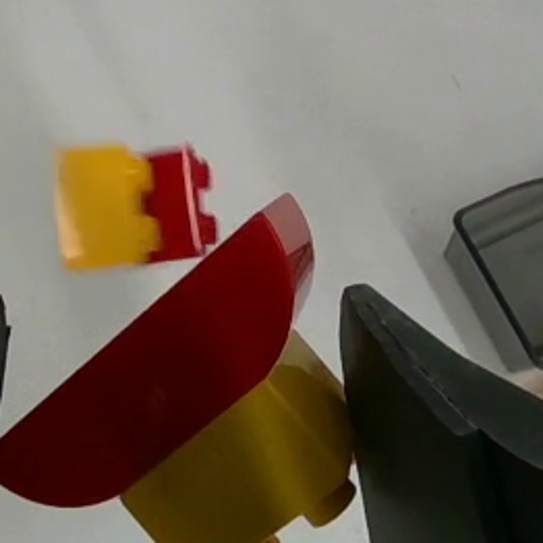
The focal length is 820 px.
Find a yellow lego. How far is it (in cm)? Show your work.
Location: (241, 486)
Edge pixels: (212, 424), (300, 517)
Span in pixels = sqrt((300 - 212)**2 + (517 - 424)**2) = 128 px
True span ~ 2.0 cm
Distance = focal length * true span / span in pixels = 820 * 2.0 / 128 = 12.8 cm
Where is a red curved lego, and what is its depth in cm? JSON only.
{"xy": [158, 372], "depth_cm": 12.5}
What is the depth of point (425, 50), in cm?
47.3
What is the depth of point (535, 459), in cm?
7.3
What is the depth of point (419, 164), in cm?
45.3
